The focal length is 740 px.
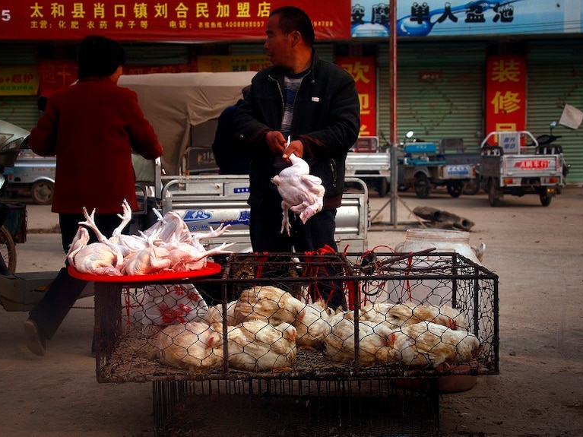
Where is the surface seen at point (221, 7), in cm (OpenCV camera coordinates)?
(-165, -498, 1737)

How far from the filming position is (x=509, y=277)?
7051 mm

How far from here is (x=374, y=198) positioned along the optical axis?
1717 centimetres

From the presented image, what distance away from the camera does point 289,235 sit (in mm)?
3490

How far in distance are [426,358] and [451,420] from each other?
66 centimetres

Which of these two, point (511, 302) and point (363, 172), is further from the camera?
point (363, 172)

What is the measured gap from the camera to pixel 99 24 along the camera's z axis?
56.8 ft

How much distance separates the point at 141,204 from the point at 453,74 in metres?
13.0

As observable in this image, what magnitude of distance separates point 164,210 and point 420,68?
1362cm

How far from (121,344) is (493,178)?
12819 millimetres

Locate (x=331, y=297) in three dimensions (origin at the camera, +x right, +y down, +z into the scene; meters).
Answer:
(0.17, 0.35, 3.24)

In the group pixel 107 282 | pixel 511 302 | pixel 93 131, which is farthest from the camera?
pixel 511 302

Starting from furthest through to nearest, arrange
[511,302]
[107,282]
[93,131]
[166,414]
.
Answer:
[511,302] → [93,131] → [166,414] → [107,282]

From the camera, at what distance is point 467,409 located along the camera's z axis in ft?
11.5

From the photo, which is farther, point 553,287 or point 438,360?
point 553,287

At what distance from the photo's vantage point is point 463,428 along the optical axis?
3244 mm

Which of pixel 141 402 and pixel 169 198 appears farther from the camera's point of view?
pixel 169 198

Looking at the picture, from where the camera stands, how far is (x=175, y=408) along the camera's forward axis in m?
3.35

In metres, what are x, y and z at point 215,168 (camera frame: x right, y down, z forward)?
(-0.99, -0.65, 9.55)

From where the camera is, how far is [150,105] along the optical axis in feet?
31.9

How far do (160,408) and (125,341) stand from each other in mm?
328

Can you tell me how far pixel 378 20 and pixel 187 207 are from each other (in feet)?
39.6

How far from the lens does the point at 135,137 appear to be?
4.07 metres
